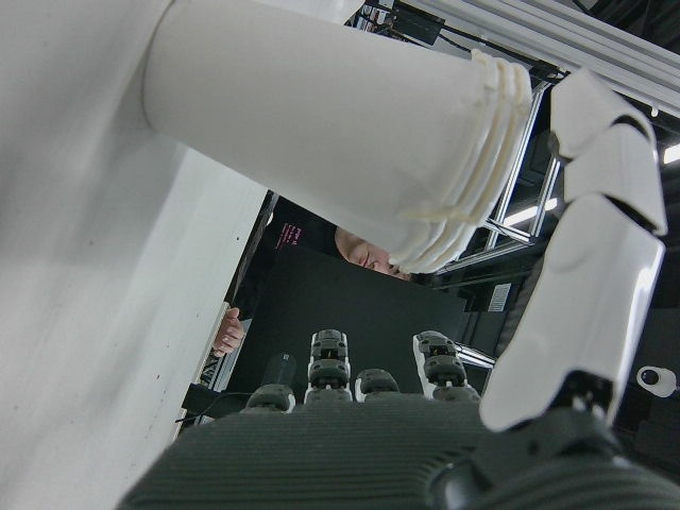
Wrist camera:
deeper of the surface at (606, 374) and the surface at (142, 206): The surface at (142, 206)
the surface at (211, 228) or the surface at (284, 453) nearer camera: The surface at (284, 453)
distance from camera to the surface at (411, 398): 10.1 centimetres
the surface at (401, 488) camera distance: 7.7 centimetres
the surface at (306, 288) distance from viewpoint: 79.4 centimetres
